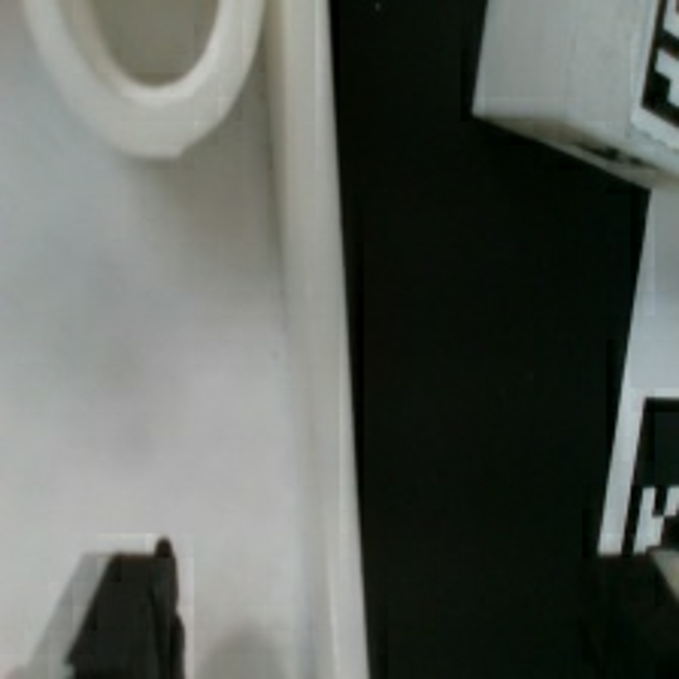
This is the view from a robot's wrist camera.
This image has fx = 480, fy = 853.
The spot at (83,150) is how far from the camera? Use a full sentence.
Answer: The spot at (83,150) has a depth from the camera of 90 millimetres.
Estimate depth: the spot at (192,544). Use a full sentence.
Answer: Relative to the camera, the spot at (192,544) sits at a depth of 107 millimetres.
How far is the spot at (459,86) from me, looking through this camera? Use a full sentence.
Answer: In camera coordinates, the spot at (459,86) has a depth of 117 millimetres.
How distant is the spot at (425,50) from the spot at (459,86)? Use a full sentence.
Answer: As the crow flies, the spot at (459,86) to the spot at (425,50) is 10 millimetres.
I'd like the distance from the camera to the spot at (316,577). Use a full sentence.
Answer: From the lens, the spot at (316,577) is about 110 millimetres away.
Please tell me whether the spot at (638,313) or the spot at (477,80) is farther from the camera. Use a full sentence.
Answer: Depth comparison of the spot at (638,313) and the spot at (477,80): the farther is the spot at (638,313).
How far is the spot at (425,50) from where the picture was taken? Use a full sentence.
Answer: Looking through the camera, the spot at (425,50) is about 112 millimetres away.
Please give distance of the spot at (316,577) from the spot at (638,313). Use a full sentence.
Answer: Measured point to point, the spot at (316,577) and the spot at (638,313) are 110 millimetres apart.
